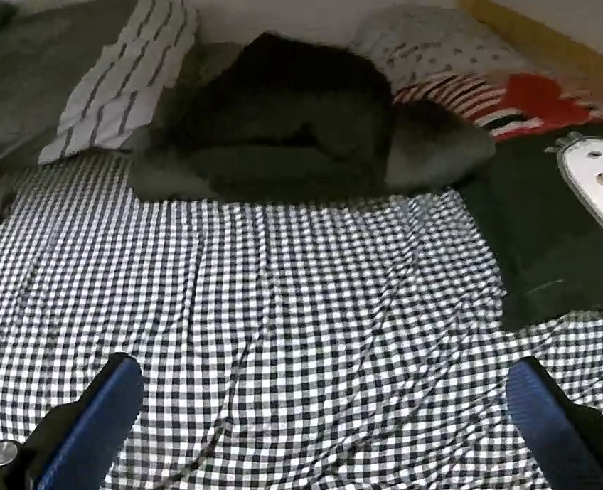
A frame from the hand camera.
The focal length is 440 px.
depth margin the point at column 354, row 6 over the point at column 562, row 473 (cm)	121.7
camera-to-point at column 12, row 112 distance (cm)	70.3
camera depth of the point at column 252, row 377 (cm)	42.1
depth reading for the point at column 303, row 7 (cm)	128.4
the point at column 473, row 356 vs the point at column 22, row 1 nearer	point at column 473, row 356
